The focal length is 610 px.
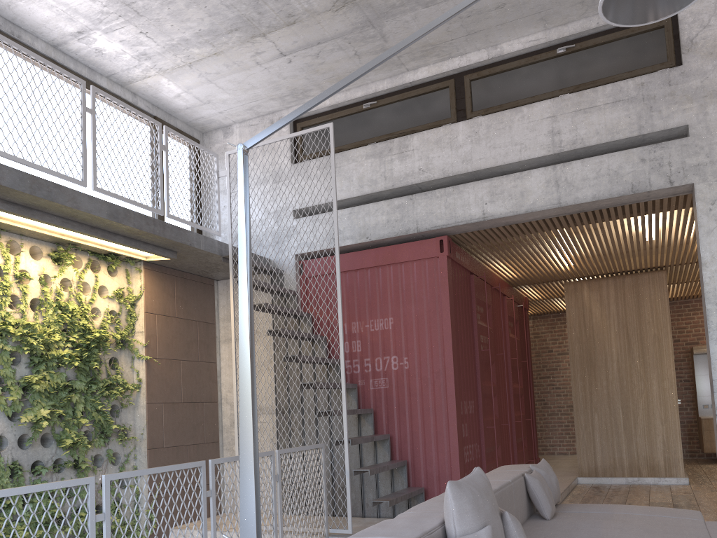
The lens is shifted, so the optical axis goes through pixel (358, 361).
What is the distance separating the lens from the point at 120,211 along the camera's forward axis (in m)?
5.53

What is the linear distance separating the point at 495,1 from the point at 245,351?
4.73m

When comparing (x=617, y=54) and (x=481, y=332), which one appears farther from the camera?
(x=481, y=332)

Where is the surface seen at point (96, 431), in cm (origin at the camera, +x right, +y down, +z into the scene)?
(-267, 72, 628)

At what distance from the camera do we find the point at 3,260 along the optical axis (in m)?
5.54

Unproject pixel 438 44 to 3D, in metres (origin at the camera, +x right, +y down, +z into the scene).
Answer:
(0.85, -3.35, 6.50)

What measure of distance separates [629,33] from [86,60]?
5.55 meters

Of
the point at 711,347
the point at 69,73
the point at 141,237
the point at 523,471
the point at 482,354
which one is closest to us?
the point at 523,471

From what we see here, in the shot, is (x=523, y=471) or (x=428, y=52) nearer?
(x=523, y=471)

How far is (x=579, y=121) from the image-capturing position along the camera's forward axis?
614cm

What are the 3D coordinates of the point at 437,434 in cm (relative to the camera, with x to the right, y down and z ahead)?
(87, 80, 675)

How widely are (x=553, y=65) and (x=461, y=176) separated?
1.42 meters

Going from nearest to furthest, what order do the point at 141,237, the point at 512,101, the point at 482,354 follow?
the point at 141,237, the point at 512,101, the point at 482,354

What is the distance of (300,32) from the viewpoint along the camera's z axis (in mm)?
6176

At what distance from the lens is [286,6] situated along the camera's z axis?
577cm

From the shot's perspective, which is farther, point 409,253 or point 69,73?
point 409,253

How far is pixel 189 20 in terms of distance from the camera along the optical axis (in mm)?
5907

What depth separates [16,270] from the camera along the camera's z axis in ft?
18.5

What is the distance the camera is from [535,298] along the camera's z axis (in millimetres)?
11621

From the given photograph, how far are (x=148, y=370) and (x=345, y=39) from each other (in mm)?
4078

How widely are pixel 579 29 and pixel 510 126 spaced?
1.11 metres

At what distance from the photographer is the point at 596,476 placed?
9538mm

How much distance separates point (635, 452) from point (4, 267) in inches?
338
